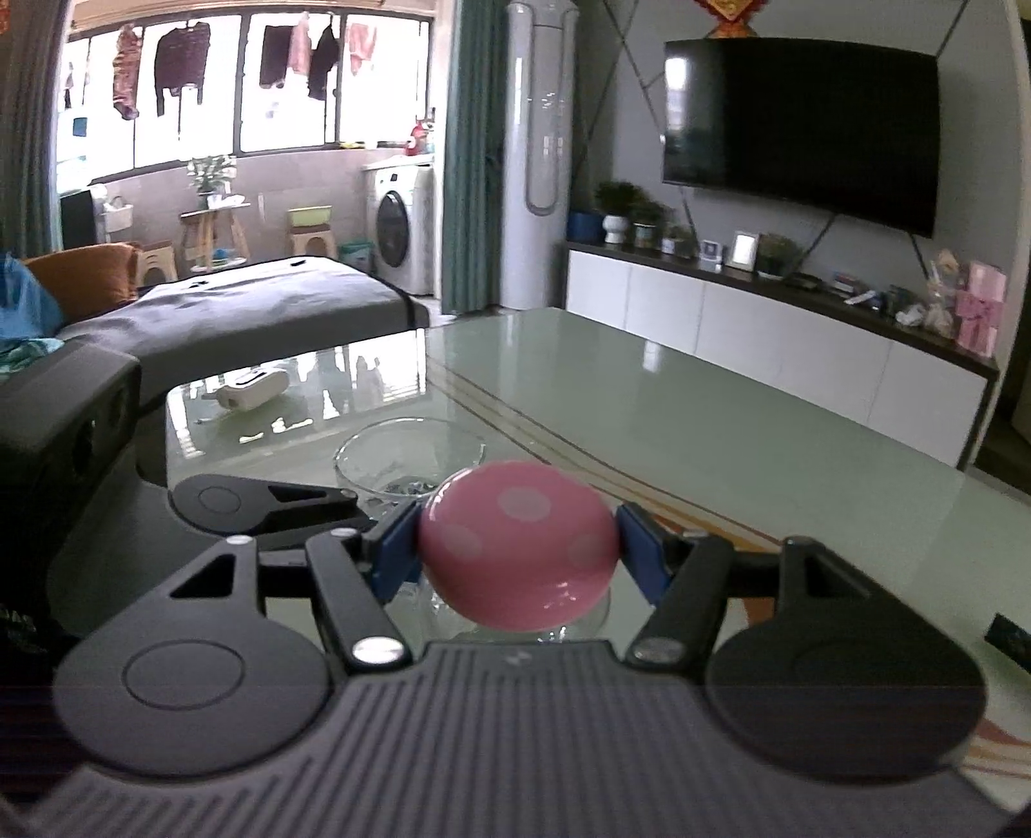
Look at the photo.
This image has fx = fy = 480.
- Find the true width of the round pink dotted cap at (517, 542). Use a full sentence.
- Width-wise, the round pink dotted cap at (517, 542) comes in at 2.1 inches.
